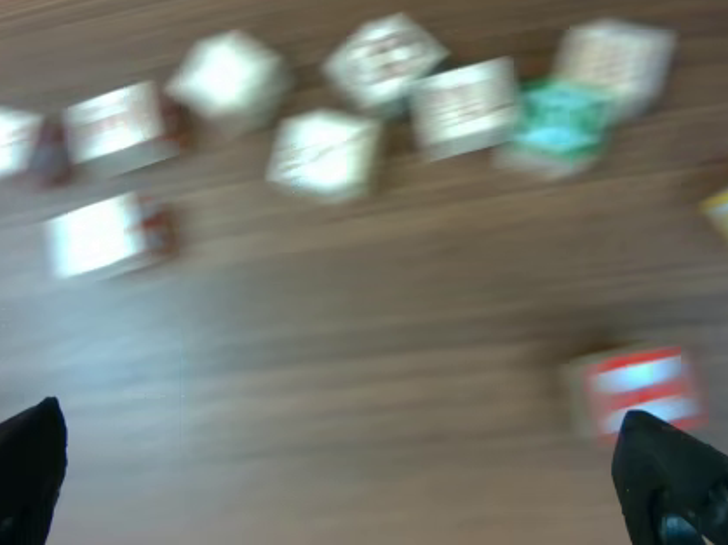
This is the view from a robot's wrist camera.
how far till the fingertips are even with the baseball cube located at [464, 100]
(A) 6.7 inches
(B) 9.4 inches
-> A
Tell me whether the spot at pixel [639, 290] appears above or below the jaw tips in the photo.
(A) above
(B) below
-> A
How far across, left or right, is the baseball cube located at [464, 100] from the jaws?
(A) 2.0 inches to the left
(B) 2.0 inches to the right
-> B
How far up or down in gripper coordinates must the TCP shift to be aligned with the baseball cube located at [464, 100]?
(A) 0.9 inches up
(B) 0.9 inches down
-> A
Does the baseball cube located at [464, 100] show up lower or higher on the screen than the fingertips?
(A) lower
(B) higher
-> B
